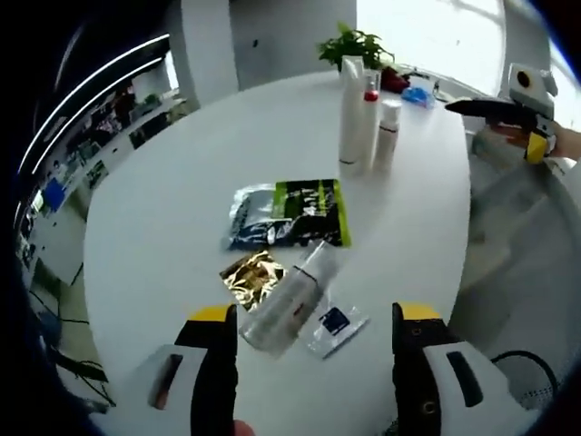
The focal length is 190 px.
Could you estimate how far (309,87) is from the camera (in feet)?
2.61

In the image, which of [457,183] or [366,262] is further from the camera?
[457,183]

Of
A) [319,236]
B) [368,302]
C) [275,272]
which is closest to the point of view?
[368,302]

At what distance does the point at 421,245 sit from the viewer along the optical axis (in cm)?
21.1

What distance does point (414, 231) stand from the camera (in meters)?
0.23

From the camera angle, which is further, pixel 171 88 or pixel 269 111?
pixel 171 88

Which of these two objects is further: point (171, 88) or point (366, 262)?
point (171, 88)

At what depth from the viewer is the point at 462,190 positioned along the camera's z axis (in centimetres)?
27.2

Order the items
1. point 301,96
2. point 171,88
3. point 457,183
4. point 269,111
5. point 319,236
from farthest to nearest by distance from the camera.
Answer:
point 171,88 → point 301,96 → point 269,111 → point 457,183 → point 319,236

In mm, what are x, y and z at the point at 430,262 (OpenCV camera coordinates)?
(146, 47, 195)

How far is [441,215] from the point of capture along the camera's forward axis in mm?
239

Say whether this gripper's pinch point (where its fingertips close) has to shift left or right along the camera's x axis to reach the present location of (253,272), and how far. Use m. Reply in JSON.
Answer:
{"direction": "left", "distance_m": 0.058}

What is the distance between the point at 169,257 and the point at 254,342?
0.19 m

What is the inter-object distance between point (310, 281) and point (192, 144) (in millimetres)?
530

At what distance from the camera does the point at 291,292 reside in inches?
6.19

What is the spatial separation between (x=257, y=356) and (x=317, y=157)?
321 mm

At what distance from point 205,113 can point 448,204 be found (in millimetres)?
964

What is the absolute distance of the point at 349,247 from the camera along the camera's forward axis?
0.22m

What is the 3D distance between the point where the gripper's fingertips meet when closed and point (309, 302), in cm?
5.3

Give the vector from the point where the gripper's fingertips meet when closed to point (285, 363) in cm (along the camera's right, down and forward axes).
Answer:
(-1.9, 7.8, 1.8)

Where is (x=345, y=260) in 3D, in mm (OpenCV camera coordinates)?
(40, 40, 208)

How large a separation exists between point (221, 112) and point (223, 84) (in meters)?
2.21

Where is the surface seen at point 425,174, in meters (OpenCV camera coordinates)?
(0.214, -0.090, 0.300)

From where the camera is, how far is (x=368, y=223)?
238 mm

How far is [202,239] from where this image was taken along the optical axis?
23.7 centimetres

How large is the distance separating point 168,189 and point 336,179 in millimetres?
343

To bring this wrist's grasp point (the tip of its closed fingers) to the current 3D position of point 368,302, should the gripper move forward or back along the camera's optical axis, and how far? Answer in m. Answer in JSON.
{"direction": "forward", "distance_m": 0.052}
